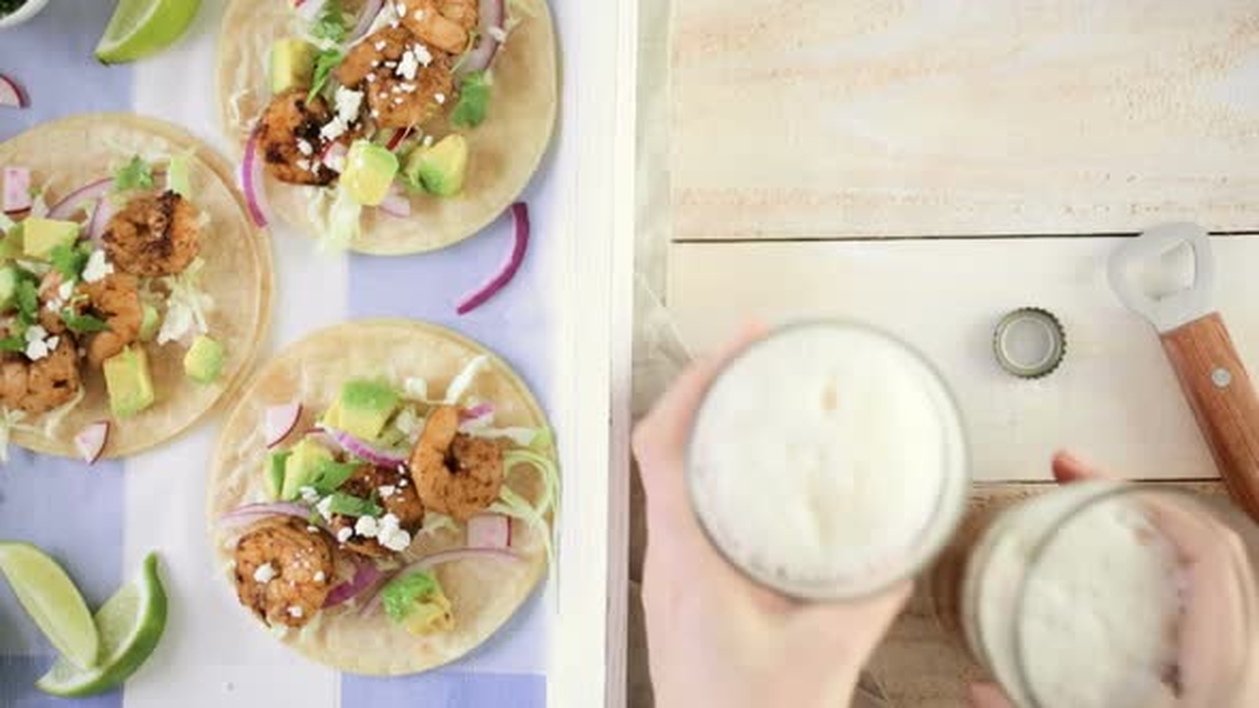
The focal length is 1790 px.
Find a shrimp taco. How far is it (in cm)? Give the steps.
Pixel: (383, 495)
Edges: (310, 657), (455, 338)
Span in the image = √((455 - 310)² + (657 - 338)²) = 350 px
Real span ≈ 14.6 cm
Distance from the camera = focal length × real span / span in the image = 1790 × 14.6 / 350 = 74.7 cm
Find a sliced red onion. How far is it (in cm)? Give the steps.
Pixel: (506, 267)
Edges: (464, 314), (528, 205)
Span in the image = √((528 - 464)² + (314 - 205)²) = 126 px
Real span ≈ 5.3 cm
Distance from the camera = focal length × real span / span in the image = 1790 × 5.3 / 126 = 75.3 cm
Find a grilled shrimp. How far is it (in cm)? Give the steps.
Pixel: (400, 77)
Edges: (351, 54), (451, 101)
Span in the image = √((451 - 351)² + (101 - 54)²) = 110 px
Real span ≈ 4.5 cm
Distance from the camera = focal length × real span / span in the image = 1790 × 4.5 / 110 = 73.2 cm
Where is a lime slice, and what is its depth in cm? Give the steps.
Pixel: (118, 638)
Edges: (67, 696), (161, 578)
Span in the image = √((161 - 67)² + (696 - 578)²) = 151 px
Real span ≈ 6.4 cm
Distance from the camera = focal length × real span / span in the image = 1790 × 6.4 / 151 = 75.9 cm
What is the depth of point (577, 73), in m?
0.75
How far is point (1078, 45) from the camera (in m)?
0.71
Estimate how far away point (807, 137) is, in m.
0.73
